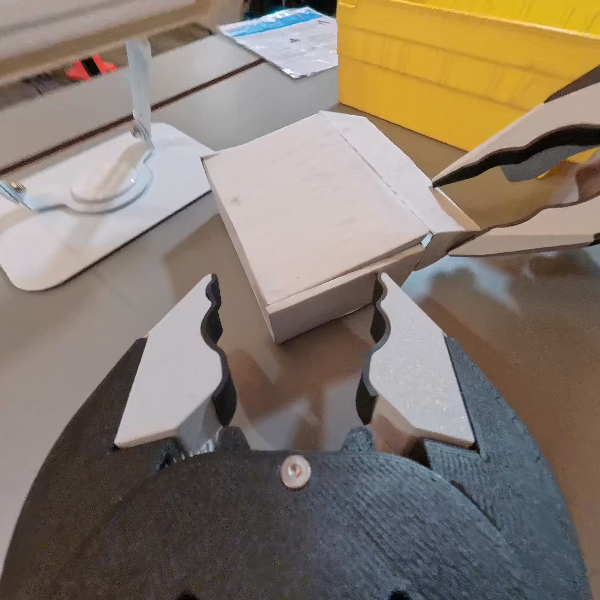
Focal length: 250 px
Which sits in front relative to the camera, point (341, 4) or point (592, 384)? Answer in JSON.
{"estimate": "point (592, 384)"}

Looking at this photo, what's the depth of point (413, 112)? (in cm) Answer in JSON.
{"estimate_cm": 29.5}

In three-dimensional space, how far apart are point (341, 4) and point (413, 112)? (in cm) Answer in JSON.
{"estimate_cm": 13.2}

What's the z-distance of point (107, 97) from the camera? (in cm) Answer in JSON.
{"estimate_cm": 37.6}

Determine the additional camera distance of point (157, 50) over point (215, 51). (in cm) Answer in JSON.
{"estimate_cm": 195.5}

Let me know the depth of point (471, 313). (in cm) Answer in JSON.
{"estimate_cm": 18.9}

